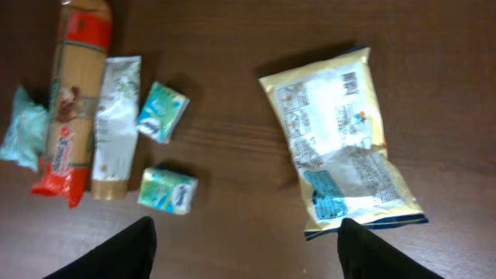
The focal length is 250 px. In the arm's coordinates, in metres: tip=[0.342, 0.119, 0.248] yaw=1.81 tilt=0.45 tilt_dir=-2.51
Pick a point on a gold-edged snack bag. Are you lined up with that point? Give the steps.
Gold-edged snack bag: pixel (340, 139)
Going straight down, the gripper lands at: (281, 161)
Gap right in the image ≈ 0.074 m
Gap up in the image ≈ 0.031 m
Image right, in the arm's axes = (cos(yaw), sin(yaw)) = (cos(1.81), sin(1.81)) = (-0.237, 0.972)
Image up, in the arm's axes = (-sin(yaw), cos(yaw)) = (-0.972, -0.237)
Move = gap right × image right + gap up × image up = 0.074 × (-0.237, 0.972) + 0.031 × (-0.972, -0.237) = (-0.048, 0.065) m
Goal = tip + move = (0.342, 0.119) + (-0.048, 0.065) = (0.294, 0.184) m
Distance to move = √((-0.048)² + 0.065²) = 0.081 m
Lined up (within 0.02 m)? 0.081 ≥ 0.02, so no
